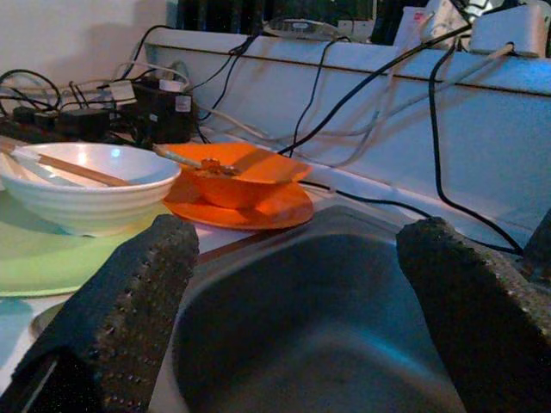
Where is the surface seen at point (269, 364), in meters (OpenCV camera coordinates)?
(-0.007, 0.195, 0.415)

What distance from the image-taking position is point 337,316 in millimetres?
480

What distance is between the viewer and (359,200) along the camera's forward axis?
0.566m

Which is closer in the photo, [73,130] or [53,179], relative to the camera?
[53,179]

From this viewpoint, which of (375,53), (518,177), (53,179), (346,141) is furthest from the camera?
(346,141)

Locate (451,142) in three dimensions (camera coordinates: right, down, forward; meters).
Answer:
(0.240, -0.082, 0.465)

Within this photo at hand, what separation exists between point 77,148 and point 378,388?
18.17 inches

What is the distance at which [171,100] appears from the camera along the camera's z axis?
73.1 cm

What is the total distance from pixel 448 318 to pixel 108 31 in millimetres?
932

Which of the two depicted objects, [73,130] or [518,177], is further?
[73,130]

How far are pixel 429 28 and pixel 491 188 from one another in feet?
0.758

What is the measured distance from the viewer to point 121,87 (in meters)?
0.721

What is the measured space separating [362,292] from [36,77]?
76.4 cm

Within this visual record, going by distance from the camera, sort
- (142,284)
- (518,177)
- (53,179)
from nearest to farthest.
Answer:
(142,284) < (53,179) < (518,177)

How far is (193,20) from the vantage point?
815 mm

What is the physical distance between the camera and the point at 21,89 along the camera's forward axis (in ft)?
2.296

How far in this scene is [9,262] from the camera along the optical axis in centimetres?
27.5

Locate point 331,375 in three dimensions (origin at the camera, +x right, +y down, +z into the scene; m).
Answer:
(0.074, 0.223, 0.443)

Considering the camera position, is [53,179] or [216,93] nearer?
[53,179]

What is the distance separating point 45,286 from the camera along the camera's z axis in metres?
0.255

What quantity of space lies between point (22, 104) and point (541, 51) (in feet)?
2.862

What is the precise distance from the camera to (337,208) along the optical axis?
525 mm

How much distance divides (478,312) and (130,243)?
7.6 centimetres
